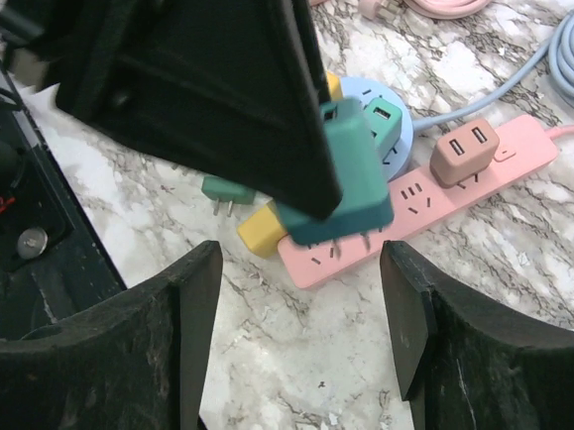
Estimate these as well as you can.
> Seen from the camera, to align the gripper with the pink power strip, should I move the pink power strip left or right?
Left.
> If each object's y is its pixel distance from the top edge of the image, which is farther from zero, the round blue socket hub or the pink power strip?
The pink power strip.
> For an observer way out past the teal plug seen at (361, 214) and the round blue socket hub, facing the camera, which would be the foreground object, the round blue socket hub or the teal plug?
The round blue socket hub.
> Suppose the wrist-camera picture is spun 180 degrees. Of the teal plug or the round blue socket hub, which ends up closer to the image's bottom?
The round blue socket hub.
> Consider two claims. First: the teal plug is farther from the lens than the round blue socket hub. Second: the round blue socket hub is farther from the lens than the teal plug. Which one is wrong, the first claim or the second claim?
The first claim.
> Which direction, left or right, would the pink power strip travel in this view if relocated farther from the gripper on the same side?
Right.
